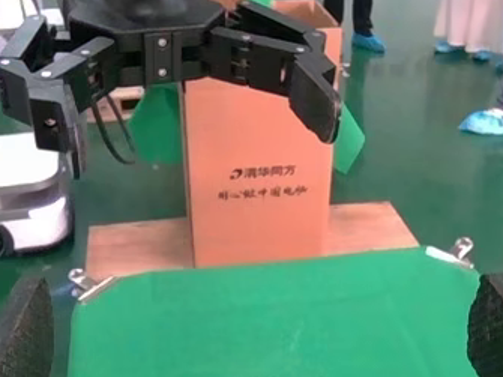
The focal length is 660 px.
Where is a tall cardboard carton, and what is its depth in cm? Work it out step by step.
Pixel: (260, 167)
Endpoints: (186, 174), (331, 164)
Span in the image = sqrt((331 - 186)**2 + (174 - 164)**2) = 145 px
True span ~ 40.3 cm
Distance = focal length * true span / span in the image = 660 * 40.3 / 145 = 183.4 cm
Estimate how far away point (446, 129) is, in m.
2.84
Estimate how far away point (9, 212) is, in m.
2.17
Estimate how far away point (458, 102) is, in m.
3.09
